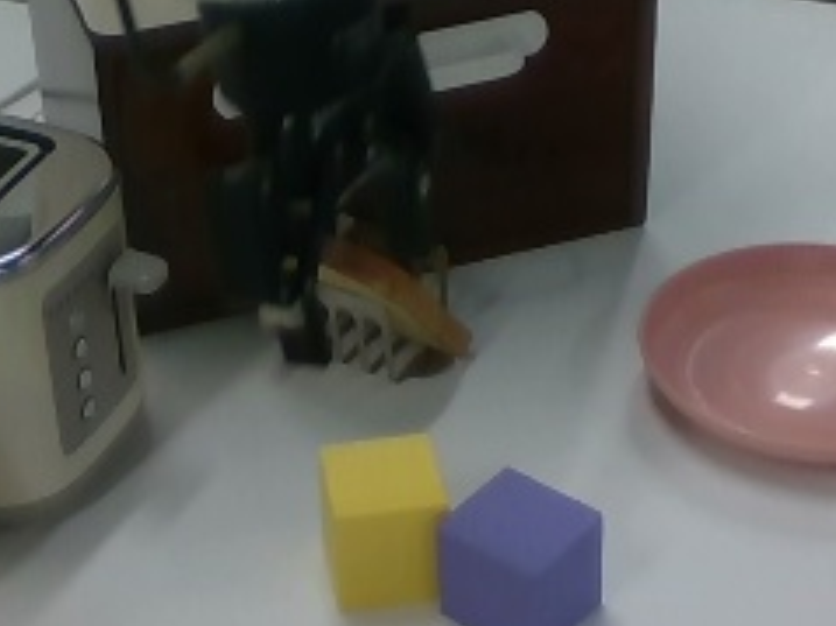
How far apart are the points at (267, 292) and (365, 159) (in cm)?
8.6
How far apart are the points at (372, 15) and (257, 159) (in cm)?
7.5
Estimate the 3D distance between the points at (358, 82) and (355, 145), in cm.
5.1
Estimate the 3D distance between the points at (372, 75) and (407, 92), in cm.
8.3
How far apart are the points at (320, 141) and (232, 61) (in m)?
0.053
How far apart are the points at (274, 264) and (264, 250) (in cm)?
0.9
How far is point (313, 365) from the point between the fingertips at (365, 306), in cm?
4.9
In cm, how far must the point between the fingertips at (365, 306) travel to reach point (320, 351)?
5.1
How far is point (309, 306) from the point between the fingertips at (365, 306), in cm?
5.9
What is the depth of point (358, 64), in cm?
86.5
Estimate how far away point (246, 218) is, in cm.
86.2
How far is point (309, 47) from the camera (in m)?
0.855
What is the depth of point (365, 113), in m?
0.906
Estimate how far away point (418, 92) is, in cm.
94.9
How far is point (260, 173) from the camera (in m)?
0.857
